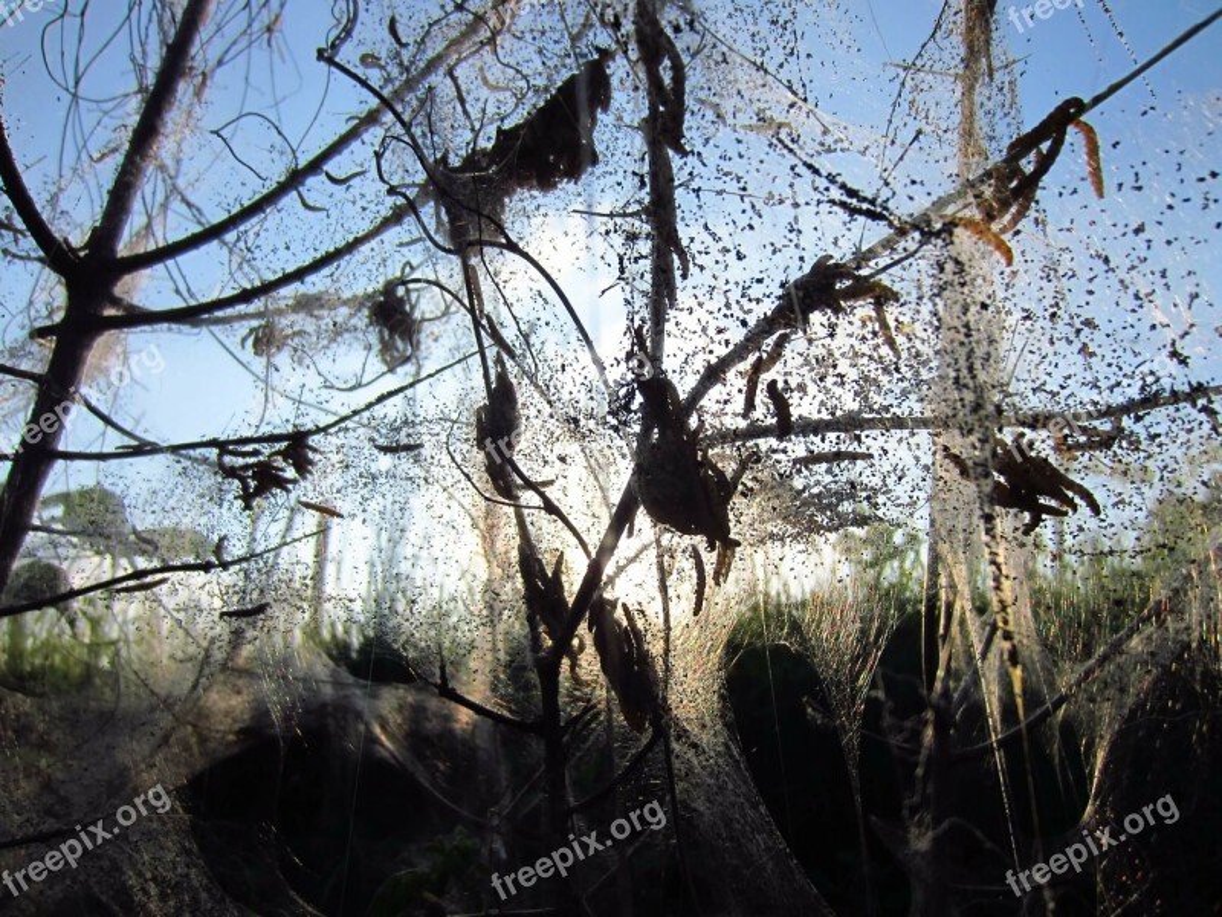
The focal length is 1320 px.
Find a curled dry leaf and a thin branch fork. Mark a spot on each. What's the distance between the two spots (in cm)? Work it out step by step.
Curled dry leaf: pixel (678, 469), depth ≈ 30.8 cm
Thin branch fork: pixel (257, 439), depth ≈ 40.0 cm
Difference across the image ≈ 12.4 cm
Depth difference = 40.0 - 30.8 = 9.2 cm
Distance = √(difference across the image² + depth difference²) = √(12.4² + 9.2²) = 15.4 cm
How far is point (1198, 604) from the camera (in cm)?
37.1
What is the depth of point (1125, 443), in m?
0.343
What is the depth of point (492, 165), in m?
0.407
